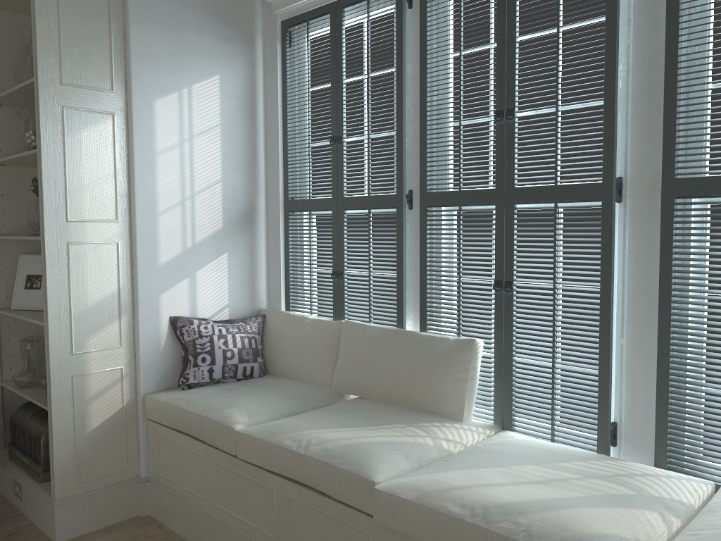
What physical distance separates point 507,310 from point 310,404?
1.01 meters

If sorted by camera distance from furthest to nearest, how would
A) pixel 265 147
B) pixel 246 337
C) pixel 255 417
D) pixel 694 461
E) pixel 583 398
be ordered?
pixel 265 147 > pixel 246 337 > pixel 255 417 > pixel 583 398 > pixel 694 461

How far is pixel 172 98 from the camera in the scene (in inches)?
123

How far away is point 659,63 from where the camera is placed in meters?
2.09

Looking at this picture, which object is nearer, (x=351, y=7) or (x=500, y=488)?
(x=500, y=488)

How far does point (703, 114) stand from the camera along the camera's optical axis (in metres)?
1.97

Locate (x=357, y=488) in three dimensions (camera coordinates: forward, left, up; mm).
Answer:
(2053, 10, -716)

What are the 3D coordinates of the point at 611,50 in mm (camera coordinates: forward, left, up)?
(2145, -862, 756)

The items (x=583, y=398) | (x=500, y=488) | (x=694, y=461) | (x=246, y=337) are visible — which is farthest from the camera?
(x=246, y=337)

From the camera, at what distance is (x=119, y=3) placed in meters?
2.95

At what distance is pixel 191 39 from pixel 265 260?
1233 millimetres

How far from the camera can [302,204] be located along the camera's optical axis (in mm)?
3324

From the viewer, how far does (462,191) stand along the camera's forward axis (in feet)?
8.55

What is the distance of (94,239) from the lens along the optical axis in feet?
9.55

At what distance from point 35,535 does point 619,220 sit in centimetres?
290

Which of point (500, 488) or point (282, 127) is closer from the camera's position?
point (500, 488)

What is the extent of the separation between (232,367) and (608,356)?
5.97 ft

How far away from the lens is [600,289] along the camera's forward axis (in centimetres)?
222

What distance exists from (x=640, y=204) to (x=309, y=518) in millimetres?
1612

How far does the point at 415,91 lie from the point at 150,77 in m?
1.29

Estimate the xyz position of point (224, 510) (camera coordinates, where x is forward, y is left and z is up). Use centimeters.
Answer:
(264, 58, -101)

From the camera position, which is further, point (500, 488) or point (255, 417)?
point (255, 417)

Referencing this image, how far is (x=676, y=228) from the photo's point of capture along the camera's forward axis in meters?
2.03
